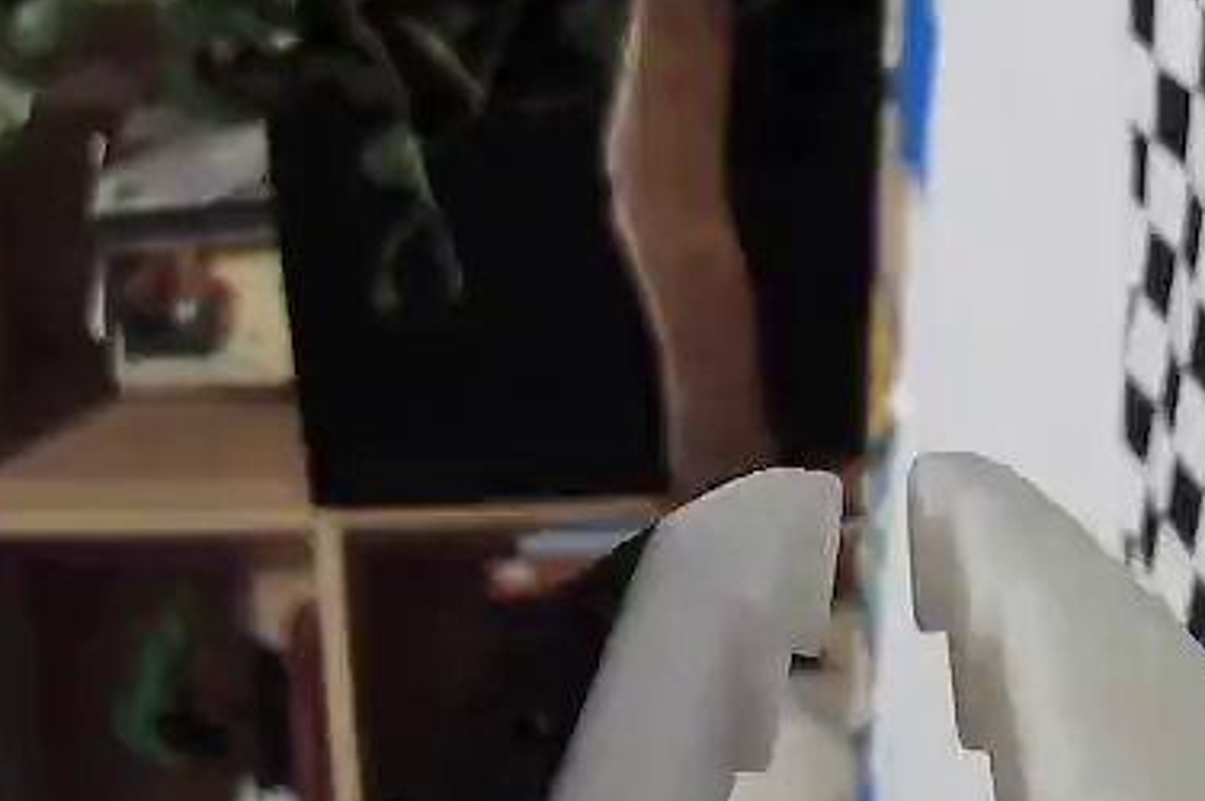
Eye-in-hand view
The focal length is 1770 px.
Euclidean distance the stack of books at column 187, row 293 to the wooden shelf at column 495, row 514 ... 31 cm
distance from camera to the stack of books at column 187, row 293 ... 136 cm
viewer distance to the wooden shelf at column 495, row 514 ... 142 cm
